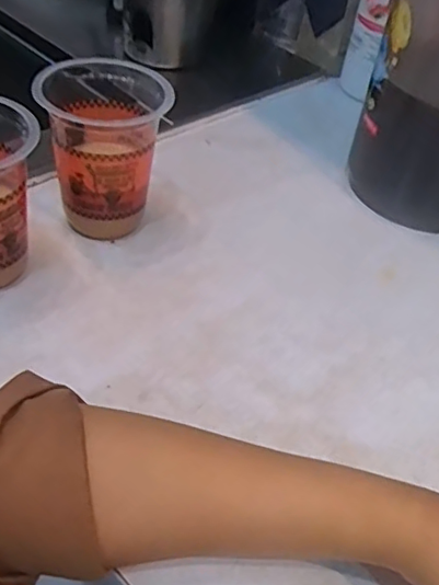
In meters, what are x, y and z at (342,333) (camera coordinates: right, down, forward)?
(0.086, 0.030, 0.440)

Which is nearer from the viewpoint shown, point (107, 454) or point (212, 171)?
point (107, 454)

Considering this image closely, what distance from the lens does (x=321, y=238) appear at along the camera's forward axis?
527mm

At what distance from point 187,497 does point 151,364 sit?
0.483ft

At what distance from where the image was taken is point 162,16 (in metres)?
0.644

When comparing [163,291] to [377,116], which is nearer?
[163,291]

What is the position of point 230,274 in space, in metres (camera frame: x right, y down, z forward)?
(0.008, -0.013, 0.472)

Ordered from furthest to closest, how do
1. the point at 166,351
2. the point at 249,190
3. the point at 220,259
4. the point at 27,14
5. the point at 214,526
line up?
the point at 27,14 > the point at 249,190 > the point at 220,259 > the point at 166,351 > the point at 214,526

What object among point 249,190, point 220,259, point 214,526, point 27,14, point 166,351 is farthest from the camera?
point 27,14

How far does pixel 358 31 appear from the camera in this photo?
26.60 inches

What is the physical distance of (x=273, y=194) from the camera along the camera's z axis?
56.0 cm

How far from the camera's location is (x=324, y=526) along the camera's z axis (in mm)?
261

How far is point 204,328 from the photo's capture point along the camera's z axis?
424 mm

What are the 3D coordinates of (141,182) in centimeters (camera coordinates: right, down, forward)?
(-5.6, -7.8, 45.3)

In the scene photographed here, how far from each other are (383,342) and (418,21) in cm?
23.8

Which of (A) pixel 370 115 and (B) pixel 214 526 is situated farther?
(A) pixel 370 115

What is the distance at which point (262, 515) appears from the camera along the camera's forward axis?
10.18 inches

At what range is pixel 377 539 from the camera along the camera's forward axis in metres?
0.260

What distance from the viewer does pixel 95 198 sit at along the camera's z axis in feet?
1.465

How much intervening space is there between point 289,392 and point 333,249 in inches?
6.45

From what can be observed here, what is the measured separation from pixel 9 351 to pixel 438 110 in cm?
36.9

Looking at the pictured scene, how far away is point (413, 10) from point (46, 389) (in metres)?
0.379

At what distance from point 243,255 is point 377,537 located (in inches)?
10.71
